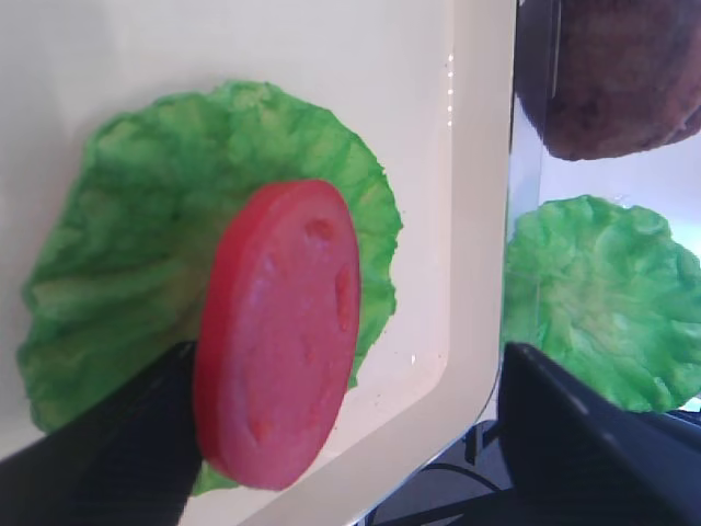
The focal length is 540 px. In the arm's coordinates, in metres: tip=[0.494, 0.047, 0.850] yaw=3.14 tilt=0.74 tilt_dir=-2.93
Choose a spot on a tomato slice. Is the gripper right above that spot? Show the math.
Tomato slice: pixel (279, 330)
Where the gripper would land: (316, 343)
Gap right in the image ~ -0.014 m
Gap up in the image ~ 0.009 m
Image right, in the arm's axes = (cos(yaw), sin(yaw)) = (cos(3.14), sin(3.14)) = (-1.000, 0.002)
Image up, in the arm's axes = (-sin(yaw), cos(yaw)) = (-0.002, -1.000)
Move = gap right * image right + gap up * image up = -0.014 * (-1.000, 0.002) + 0.009 * (-0.002, -1.000) = (0.014, -0.009) m
Target = tip + move = (0.494, 0.047) + (0.014, -0.009) = (0.508, 0.038) m
Length of the move = sqrt(0.014**2 + (-0.009)**2) = 0.017 m
Lined up (within 0.02 m)? 0.017 < 0.02, so yes
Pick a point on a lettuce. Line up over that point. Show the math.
Lettuce: pixel (144, 252)
Where the gripper would land: (316, 343)
Gap right in the image ~ -0.026 m
Gap up in the image ~ 0.021 m
Image right, in the arm's axes = (cos(yaw), sin(yaw)) = (cos(3.14), sin(3.14)) = (-1.000, 0.002)
Image up, in the arm's axes = (-sin(yaw), cos(yaw)) = (-0.002, -1.000)
Move = gap right * image right + gap up * image up = -0.026 * (-1.000, 0.002) + 0.021 * (-0.002, -1.000) = (0.026, -0.021) m
Target = tip + move = (0.494, 0.047) + (0.026, -0.021) = (0.520, 0.026) m
Length of the move = sqrt(0.026**2 + (-0.021)**2) = 0.033 m
Lined up before the move (within 0.02 m)? 0.033 >= 0.02, so no
